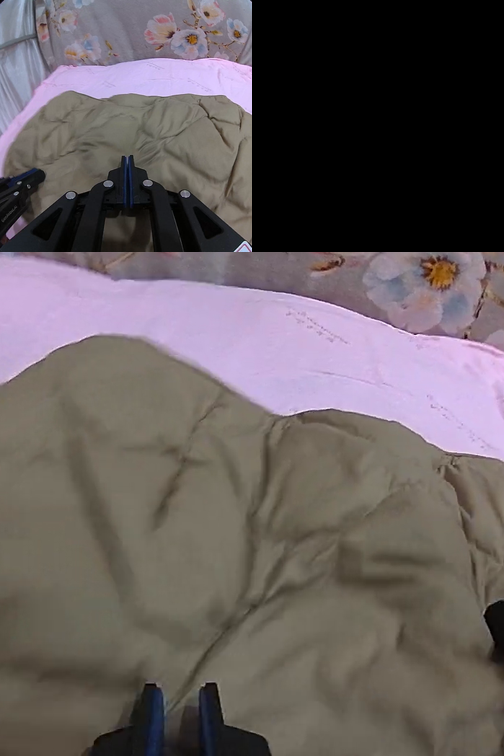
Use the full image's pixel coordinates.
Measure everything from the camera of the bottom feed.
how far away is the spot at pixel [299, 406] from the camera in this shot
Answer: 404 mm
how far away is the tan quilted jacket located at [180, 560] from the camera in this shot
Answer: 139 mm
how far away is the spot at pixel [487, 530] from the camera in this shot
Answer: 202 mm
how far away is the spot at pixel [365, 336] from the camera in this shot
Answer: 599 mm
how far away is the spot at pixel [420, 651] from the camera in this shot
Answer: 141 mm
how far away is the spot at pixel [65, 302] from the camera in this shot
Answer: 477 mm
